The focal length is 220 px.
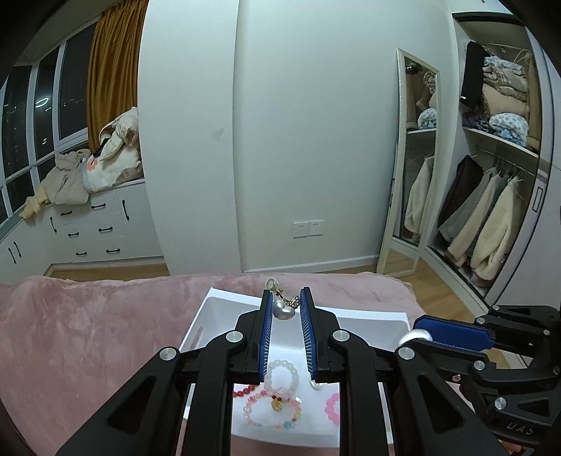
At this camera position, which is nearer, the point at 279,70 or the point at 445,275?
the point at 279,70

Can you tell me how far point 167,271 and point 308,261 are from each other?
3.008 ft

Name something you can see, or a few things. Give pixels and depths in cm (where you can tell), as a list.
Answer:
- white tray (368, 324): 26.4 cm
- pink bed (88, 316)
- pearl heart pendant (283, 310): 11.3 cm

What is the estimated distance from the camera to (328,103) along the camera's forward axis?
0.827 meters

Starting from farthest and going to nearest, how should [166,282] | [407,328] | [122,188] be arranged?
1. [122,188]
2. [166,282]
3. [407,328]

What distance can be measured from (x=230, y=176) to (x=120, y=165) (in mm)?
728

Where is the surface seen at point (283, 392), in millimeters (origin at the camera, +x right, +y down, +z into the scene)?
(2, 214, 254)

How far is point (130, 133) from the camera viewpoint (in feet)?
2.577

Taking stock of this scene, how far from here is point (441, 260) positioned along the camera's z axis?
1285 mm

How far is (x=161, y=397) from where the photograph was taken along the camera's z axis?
45mm

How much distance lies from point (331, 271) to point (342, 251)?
0.149m

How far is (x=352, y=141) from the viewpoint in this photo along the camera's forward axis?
95.0cm

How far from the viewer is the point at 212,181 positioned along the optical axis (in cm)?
80.4

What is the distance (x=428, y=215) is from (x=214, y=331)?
158.2cm

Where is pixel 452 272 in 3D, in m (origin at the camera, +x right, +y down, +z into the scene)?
(1.218, 0.216, 1.172)

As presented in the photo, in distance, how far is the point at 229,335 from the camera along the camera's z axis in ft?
0.261

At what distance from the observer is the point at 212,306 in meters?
0.290
